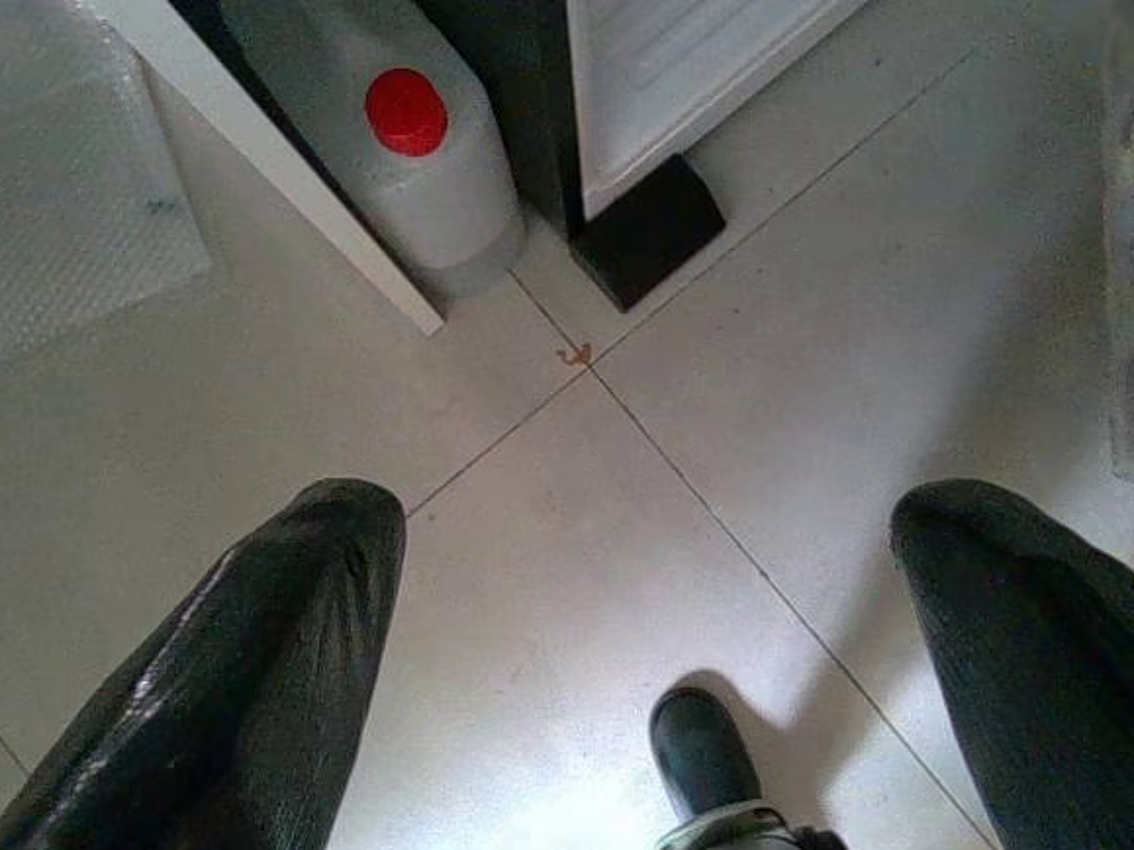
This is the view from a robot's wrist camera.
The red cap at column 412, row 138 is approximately 43 millimetres in width.
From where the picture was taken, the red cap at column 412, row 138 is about 449 millimetres away.
